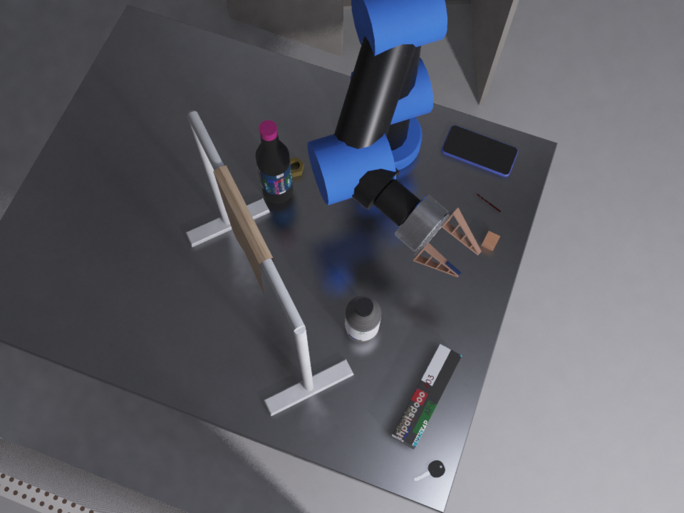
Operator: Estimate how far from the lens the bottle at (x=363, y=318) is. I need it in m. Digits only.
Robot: 1.26
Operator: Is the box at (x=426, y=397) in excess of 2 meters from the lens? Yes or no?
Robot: No.
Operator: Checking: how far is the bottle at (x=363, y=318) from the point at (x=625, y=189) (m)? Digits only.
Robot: 1.25
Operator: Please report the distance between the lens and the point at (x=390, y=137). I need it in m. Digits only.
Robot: 1.41
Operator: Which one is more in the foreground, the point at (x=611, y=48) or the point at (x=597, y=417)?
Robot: point at (x=597, y=417)
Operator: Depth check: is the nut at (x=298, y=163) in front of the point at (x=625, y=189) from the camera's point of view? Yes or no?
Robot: Yes.
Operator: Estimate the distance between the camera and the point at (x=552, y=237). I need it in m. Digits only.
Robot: 2.12
